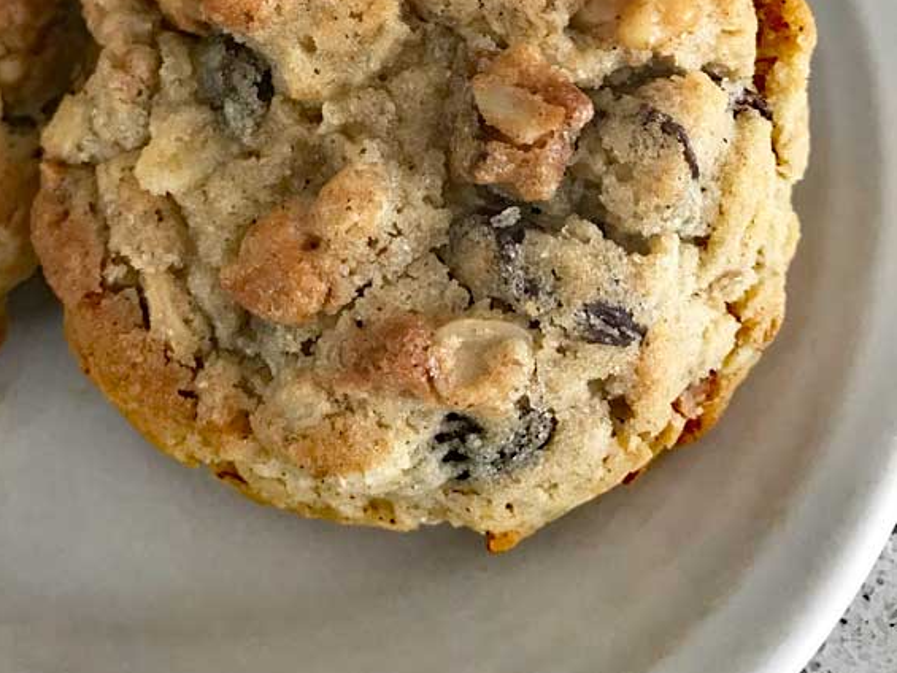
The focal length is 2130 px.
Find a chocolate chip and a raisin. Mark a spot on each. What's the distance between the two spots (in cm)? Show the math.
Chocolate chip: pixel (492, 451), depth: about 21.6 cm
Raisin: pixel (234, 83), depth: about 22.6 cm
Gap across the image: about 4.6 cm
Depth gap = 22.6 - 21.6 = 1.0 cm
Straight-line distance = sqrt(gap across the image^2 + depth gap^2) = sqrt(4.6^2 + 1.0^2) = 4.7 cm
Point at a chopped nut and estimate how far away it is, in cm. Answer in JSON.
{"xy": [523, 126], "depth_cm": 21.4}
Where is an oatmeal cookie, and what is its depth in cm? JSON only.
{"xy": [435, 145], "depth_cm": 22.2}
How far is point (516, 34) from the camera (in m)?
0.221
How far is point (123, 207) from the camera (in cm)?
22.9
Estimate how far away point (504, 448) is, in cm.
21.6
